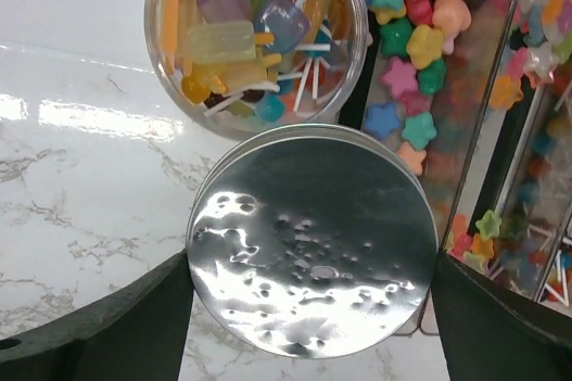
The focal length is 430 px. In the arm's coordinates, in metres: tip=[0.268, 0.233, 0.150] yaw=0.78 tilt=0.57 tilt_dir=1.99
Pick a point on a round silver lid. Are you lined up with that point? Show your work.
Round silver lid: at (310, 217)
Where the gripper would land: (313, 266)
Gap right in the image ≈ -0.004 m
Gap up in the image ≈ 0.023 m
Image right, in the arm's axes = (cos(yaw), sin(yaw)) = (cos(0.78), sin(0.78)) = (0.711, 0.703)
Image up, in the arm's axes = (-sin(yaw), cos(yaw)) = (-0.703, 0.711)
Move = gap right * image right + gap up * image up = -0.004 * (0.711, 0.703) + 0.023 * (-0.703, 0.711) = (-0.019, 0.014) m
New position = tip + move = (0.268, 0.233) + (-0.019, 0.014) = (0.249, 0.247) m
Length of the move = sqrt((-0.019)^2 + 0.014^2) = 0.024 m
Lined up (within 0.02 m)? 0.024 >= 0.02, so no
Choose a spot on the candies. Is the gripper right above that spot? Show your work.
Candies: at (414, 49)
Where the gripper would land: (313, 266)
Gap right in the image ≈ 0.082 m
Gap up in the image ≈ 0.075 m
Image right, in the arm's axes = (cos(yaw), sin(yaw)) = (cos(0.78), sin(0.78)) = (0.711, 0.703)
Image up, in the arm's axes = (-sin(yaw), cos(yaw)) = (-0.703, 0.711)
Move = gap right * image right + gap up * image up = 0.082 * (0.711, 0.703) + 0.075 * (-0.703, 0.711) = (0.006, 0.111) m
New position = tip + move = (0.268, 0.233) + (0.006, 0.111) = (0.274, 0.344) m
Length of the move = sqrt(0.006^2 + 0.111^2) = 0.111 m
Lined up (within 0.02 m)? 0.111 >= 0.02, so no
